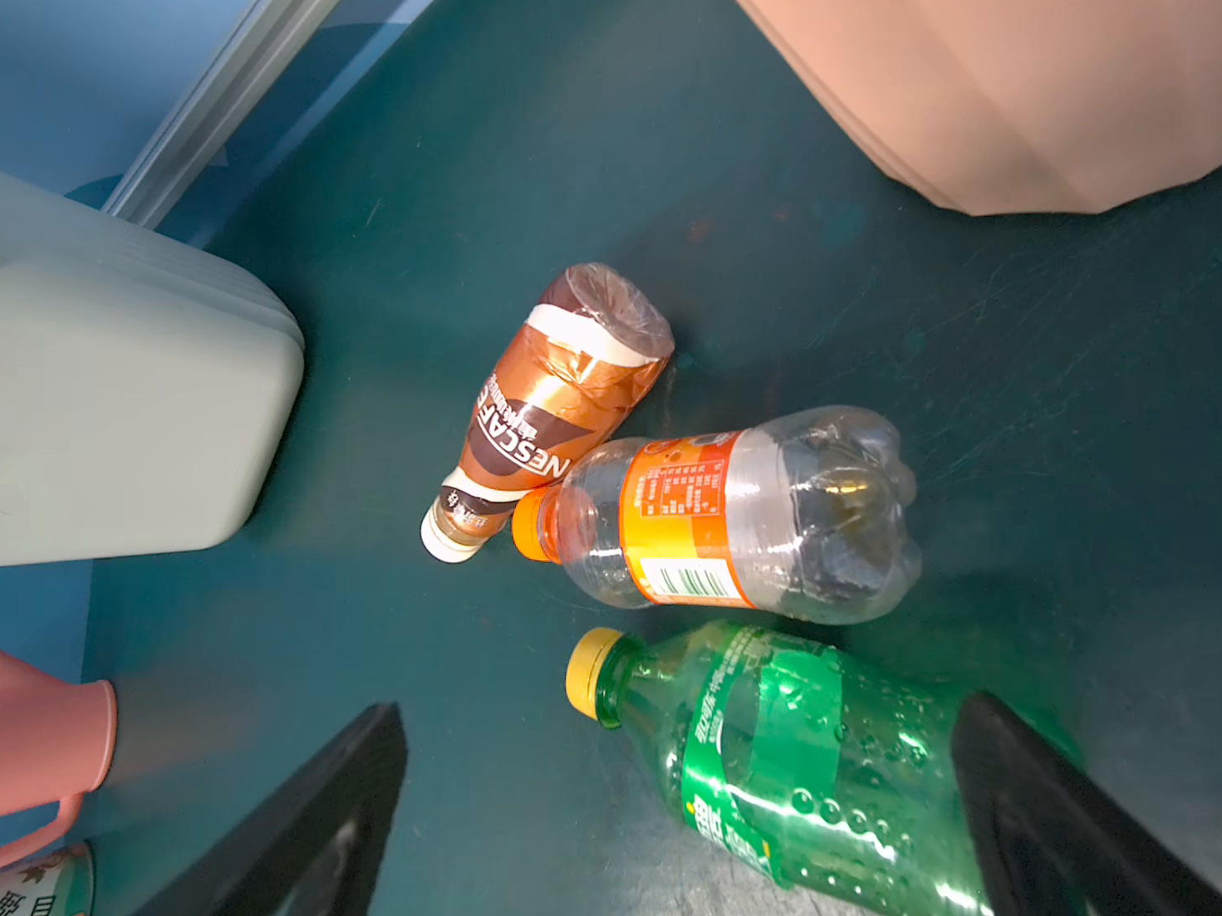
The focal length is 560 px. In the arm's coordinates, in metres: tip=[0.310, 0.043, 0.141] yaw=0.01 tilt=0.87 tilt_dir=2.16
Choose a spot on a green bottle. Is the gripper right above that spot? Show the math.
Green bottle: at (791, 755)
Spot straight below the gripper: (812, 654)
Offset right in the picture ≈ -0.002 m
Offset up in the picture ≈ -0.022 m
Picture right, in the arm's axes = (cos(yaw), sin(yaw)) = (cos(0.01), sin(0.01)) = (1.000, 0.010)
Picture up, in the arm's axes = (-sin(yaw), cos(yaw)) = (-0.010, 1.000)
Move = offset right * picture right + offset up * picture up = -0.002 * (1.000, 0.010) + (-0.022) * (-0.010, 1.000) = (-0.002, -0.022) m
Target = tip + move = (0.310, 0.043) + (-0.002, -0.022) = (0.308, 0.021) m
Distance to move = sqrt((-0.002)^2 + (-0.022)^2) = 0.022 m
Lined up (within 0.02 m)? 0.022 >= 0.02, so no
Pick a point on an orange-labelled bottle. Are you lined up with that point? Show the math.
Orange-labelled bottle: at (728, 514)
Spot straight below the gripper: (812, 654)
Offset right in the picture ≈ -0.018 m
Offset up in the picture ≈ 0.039 m
Picture right, in the arm's axes = (cos(yaw), sin(yaw)) = (cos(0.01), sin(0.01)) = (1.000, 0.010)
Picture up, in the arm's axes = (-sin(yaw), cos(yaw)) = (-0.010, 1.000)
Move = offset right * picture right + offset up * picture up = -0.018 * (1.000, 0.010) + 0.039 * (-0.010, 1.000) = (-0.018, 0.039) m
Target = tip + move = (0.310, 0.043) + (-0.018, 0.039) = (0.292, 0.082) m
Distance to move = sqrt((-0.018)^2 + 0.039^2) = 0.043 m
Lined up (within 0.02 m)? 0.043 >= 0.02, so no
